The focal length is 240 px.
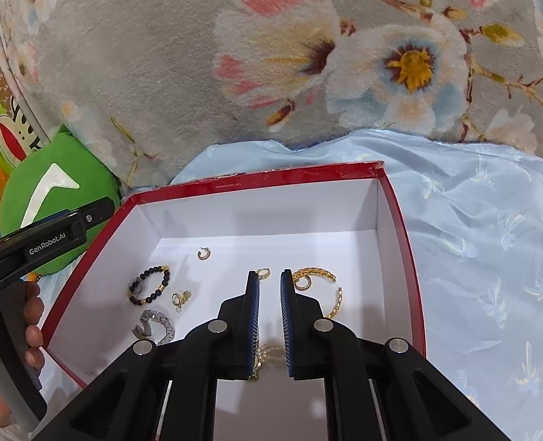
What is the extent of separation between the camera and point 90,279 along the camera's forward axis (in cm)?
23.0

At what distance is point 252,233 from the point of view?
0.306m

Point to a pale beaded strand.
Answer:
(269, 352)

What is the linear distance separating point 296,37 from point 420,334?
0.308 meters

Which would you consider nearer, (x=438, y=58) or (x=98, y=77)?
(x=438, y=58)

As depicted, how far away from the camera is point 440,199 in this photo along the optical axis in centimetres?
23.7

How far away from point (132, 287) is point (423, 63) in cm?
48.6

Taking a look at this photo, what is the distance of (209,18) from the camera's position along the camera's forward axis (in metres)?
0.213

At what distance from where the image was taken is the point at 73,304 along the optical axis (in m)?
0.199

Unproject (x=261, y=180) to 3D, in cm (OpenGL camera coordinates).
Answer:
(-1.1, 4.1, -25.0)

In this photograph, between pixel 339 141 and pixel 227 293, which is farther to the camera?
pixel 339 141

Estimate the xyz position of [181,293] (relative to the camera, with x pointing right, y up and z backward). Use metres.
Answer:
(-0.108, -0.088, -0.268)

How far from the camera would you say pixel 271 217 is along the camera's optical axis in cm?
28.0

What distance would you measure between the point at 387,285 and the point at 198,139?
0.357 m

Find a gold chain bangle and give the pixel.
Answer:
(316, 272)

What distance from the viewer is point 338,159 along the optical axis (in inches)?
11.07

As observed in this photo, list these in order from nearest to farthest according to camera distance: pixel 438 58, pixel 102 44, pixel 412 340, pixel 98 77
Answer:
1. pixel 412 340
2. pixel 438 58
3. pixel 102 44
4. pixel 98 77

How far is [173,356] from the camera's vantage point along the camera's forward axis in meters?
0.066

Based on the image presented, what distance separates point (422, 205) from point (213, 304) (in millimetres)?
261
